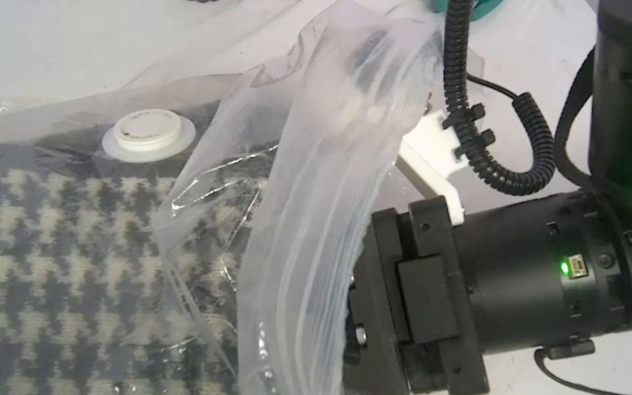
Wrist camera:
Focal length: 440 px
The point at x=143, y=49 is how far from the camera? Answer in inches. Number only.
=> 20.0
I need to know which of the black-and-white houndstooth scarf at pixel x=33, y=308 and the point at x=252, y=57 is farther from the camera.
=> point at x=252, y=57
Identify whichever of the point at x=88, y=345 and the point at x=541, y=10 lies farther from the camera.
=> point at x=541, y=10
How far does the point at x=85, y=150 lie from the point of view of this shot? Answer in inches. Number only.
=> 10.8
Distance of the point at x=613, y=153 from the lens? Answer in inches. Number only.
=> 5.6
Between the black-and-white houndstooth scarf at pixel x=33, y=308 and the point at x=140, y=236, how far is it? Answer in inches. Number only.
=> 2.5
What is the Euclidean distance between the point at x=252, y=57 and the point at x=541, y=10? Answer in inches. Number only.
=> 17.0
